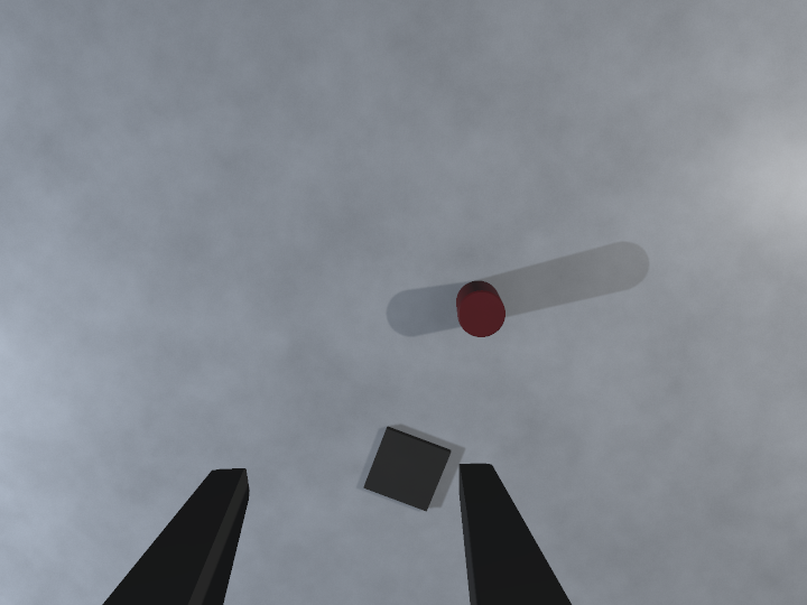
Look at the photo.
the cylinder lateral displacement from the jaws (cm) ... right by 6
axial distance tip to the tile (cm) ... 28
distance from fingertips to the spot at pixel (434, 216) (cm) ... 34
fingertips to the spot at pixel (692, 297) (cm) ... 39
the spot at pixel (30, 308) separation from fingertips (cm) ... 44
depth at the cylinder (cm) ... 41
